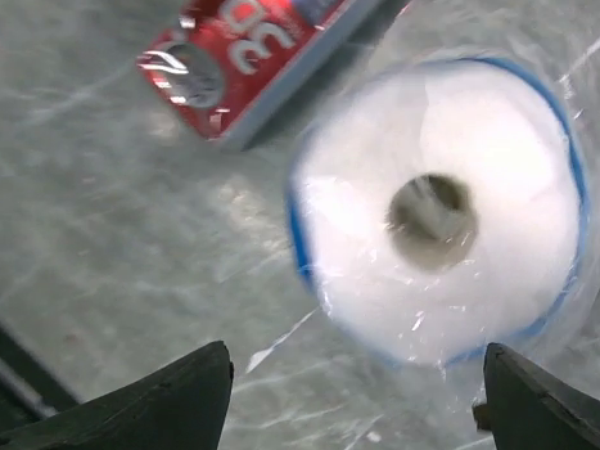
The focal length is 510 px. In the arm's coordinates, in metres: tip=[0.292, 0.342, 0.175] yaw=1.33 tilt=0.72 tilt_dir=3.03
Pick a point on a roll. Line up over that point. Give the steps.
Roll: pixel (436, 196)
Where the gripper would land: (373, 323)
Error right in the picture: about 0.023 m
Error up in the picture: about 0.047 m
Picture right, in the arm's axes = (cos(yaw), sin(yaw)) = (cos(1.33), sin(1.33)) = (0.238, 0.971)
Picture up, in the arm's axes = (-sin(yaw), cos(yaw)) = (-0.971, 0.238)
Move = error right * picture right + error up * picture up = 0.023 * (0.238, 0.971) + 0.047 * (-0.971, 0.238) = (-0.040, 0.034) m
Target = tip + move = (0.292, 0.342) + (-0.040, 0.034) = (0.252, 0.376) m
Length of the move = sqrt((-0.040)^2 + 0.034^2) = 0.052 m
Already lined up (within 0.02 m)? 0.052 >= 0.02, so no
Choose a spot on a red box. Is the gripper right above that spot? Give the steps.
Red box: pixel (242, 48)
Where the gripper would land: (373, 323)
Error right in the picture: about -0.072 m
Error up in the picture: about 0.119 m
Picture right, in the arm's axes = (cos(yaw), sin(yaw)) = (cos(1.33), sin(1.33)) = (0.238, 0.971)
Picture up, in the arm's axes = (-sin(yaw), cos(yaw)) = (-0.971, 0.238)
Move = error right * picture right + error up * picture up = -0.072 * (0.238, 0.971) + 0.119 * (-0.971, 0.238) = (-0.133, -0.042) m
Target = tip + move = (0.292, 0.342) + (-0.133, -0.042) = (0.159, 0.300) m
Length of the move = sqrt((-0.133)^2 + (-0.042)^2) = 0.139 m
Lined up (within 0.02 m)? 0.139 >= 0.02, so no
